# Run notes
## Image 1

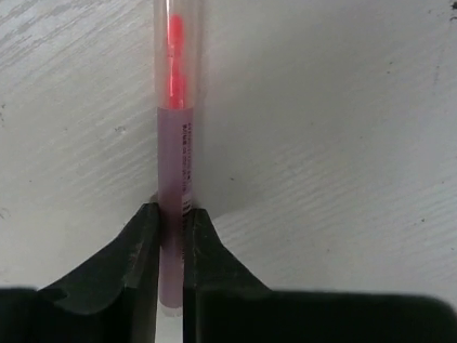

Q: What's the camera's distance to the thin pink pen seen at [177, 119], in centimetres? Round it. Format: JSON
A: {"answer_cm": 13}
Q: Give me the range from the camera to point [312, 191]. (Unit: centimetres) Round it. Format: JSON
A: {"answer_cm": 15}
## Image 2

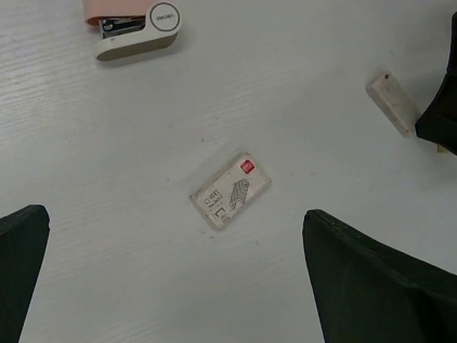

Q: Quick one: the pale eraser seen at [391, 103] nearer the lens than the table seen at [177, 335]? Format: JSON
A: {"answer": false}
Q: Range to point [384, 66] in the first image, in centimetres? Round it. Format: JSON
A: {"answer_cm": 13}
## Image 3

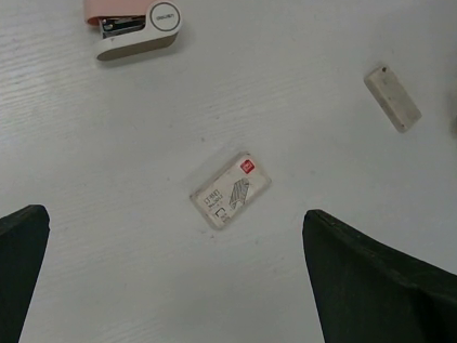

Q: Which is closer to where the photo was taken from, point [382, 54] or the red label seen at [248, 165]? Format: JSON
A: {"answer": "red label seen at [248, 165]"}
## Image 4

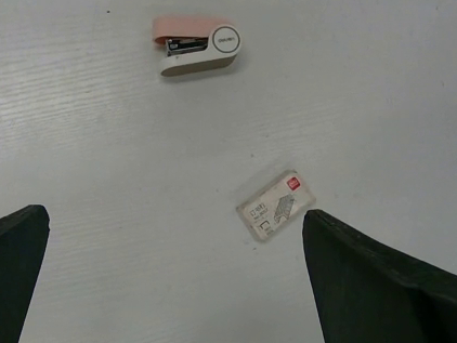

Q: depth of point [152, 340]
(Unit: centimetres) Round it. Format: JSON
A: {"answer_cm": 31}
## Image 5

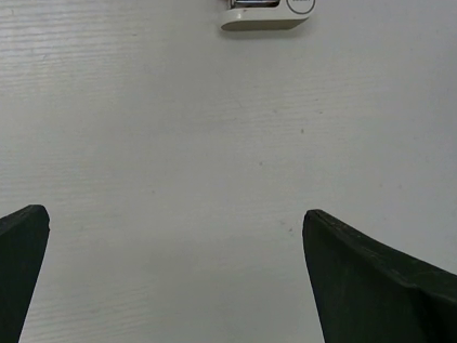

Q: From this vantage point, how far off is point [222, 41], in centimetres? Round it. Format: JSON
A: {"answer_cm": 30}
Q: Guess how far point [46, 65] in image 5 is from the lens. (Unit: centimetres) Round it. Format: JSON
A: {"answer_cm": 26}
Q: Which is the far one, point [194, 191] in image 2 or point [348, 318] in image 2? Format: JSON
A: {"answer": "point [194, 191] in image 2"}
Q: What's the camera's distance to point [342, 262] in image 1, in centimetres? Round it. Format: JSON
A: {"answer_cm": 16}
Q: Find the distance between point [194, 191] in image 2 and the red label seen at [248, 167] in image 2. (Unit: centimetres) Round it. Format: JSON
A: {"answer_cm": 4}
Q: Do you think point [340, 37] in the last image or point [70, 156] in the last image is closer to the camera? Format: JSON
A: {"answer": "point [70, 156] in the last image"}
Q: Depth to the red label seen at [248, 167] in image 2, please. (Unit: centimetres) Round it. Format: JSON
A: {"answer_cm": 31}
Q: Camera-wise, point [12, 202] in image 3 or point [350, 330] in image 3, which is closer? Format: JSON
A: {"answer": "point [350, 330] in image 3"}
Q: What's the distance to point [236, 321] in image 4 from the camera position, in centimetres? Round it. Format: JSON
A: {"answer_cm": 33}
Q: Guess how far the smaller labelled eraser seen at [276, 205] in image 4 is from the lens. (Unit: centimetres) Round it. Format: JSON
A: {"answer_cm": 33}
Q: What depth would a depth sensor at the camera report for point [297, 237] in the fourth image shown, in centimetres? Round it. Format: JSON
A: {"answer_cm": 34}
